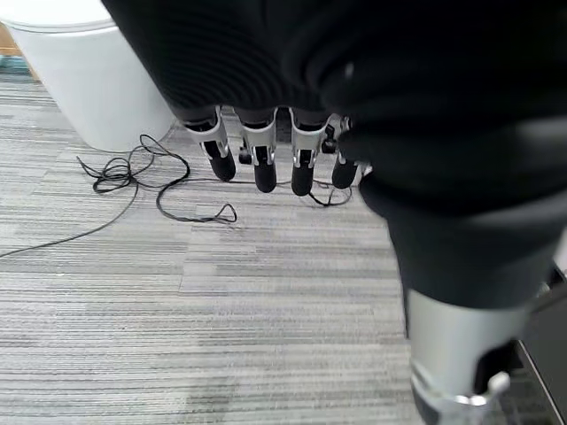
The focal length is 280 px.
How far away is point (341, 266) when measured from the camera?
0.700 meters

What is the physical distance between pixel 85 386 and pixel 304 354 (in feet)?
1.321

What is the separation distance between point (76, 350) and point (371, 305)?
0.613m

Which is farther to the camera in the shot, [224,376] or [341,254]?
[341,254]

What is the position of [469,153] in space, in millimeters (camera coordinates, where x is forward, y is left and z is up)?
(48, -31, 13)

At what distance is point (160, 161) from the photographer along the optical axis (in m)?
0.871

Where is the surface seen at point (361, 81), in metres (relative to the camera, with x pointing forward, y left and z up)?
(0.049, -0.013, 0.026)

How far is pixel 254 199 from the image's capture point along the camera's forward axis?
81.0cm

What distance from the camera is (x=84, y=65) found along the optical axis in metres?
0.636

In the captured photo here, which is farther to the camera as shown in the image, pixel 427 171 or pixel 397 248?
pixel 397 248

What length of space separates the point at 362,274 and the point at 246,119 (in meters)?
0.639

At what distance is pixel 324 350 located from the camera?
56.3 centimetres

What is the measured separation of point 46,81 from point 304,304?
0.823 meters

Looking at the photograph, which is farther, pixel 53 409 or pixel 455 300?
pixel 53 409

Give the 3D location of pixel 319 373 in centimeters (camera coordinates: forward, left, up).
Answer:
(53.5, -5.8, -27.6)

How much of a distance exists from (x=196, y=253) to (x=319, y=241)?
316mm

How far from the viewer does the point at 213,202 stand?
786 mm

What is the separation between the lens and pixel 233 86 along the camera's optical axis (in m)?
0.069

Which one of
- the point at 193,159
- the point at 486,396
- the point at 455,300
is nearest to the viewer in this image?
the point at 455,300

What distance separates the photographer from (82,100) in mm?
721

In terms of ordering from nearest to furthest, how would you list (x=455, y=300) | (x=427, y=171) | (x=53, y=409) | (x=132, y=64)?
(x=427, y=171)
(x=455, y=300)
(x=53, y=409)
(x=132, y=64)

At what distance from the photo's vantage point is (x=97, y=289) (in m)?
0.619

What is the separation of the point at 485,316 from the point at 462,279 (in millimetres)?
19
